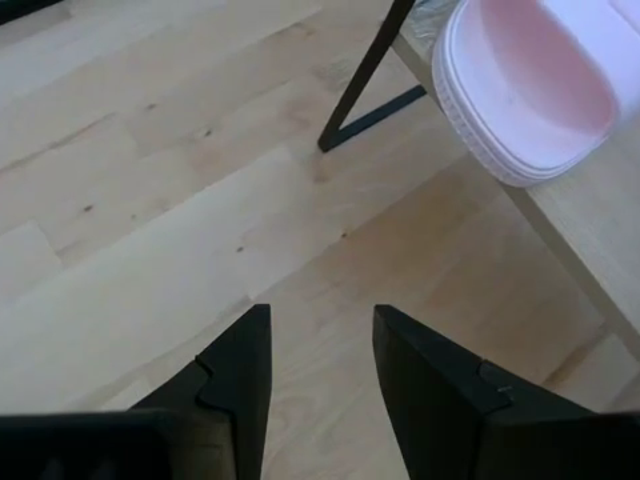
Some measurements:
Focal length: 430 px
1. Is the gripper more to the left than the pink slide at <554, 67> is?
Yes
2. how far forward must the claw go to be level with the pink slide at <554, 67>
Approximately 11.5 cm
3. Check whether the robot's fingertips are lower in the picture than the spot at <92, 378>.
No
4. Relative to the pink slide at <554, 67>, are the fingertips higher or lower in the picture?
Lower
